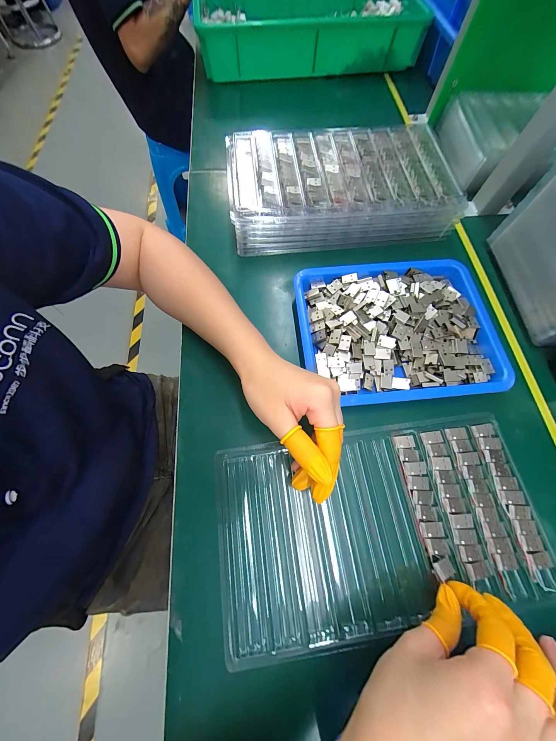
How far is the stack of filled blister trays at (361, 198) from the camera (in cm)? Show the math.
Endpoints: (229, 213), (464, 193)
Physical span ≈ 33.7 cm
Span in pixels = √((464 − 229)² + (213 − 193)²) = 236 px
Focal length ≈ 260 px
Distance from the camera = focal length × physical span ÷ span in pixels = 260 × 33.7 ÷ 236 = 37.1 cm
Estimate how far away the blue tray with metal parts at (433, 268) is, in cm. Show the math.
Endpoints: (298, 345), (503, 345)
Physical span ≈ 23.9 cm
Span in pixels = 503 − 298 = 205 px
Distance from the camera = focal length × physical span ÷ span in pixels = 260 × 23.9 ÷ 205 = 30.3 cm
